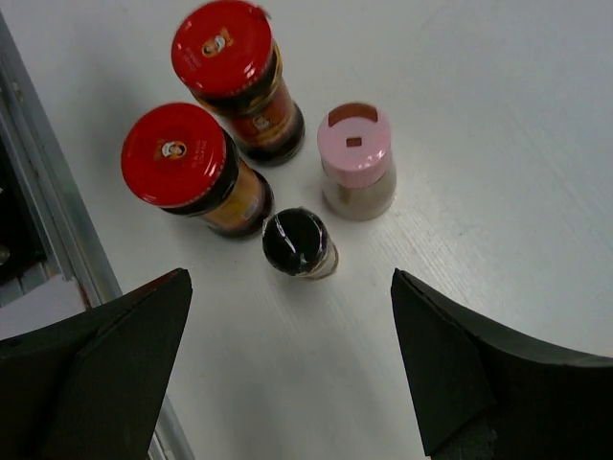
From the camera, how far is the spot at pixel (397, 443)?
about 29.4 centimeters
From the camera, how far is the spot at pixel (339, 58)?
about 36.3 centimeters
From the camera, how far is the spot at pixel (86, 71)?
about 41.2 centimeters
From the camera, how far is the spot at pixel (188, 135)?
about 22.2 centimeters
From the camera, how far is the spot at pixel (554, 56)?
about 32.8 centimeters
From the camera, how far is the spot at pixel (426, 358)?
about 10.6 centimeters
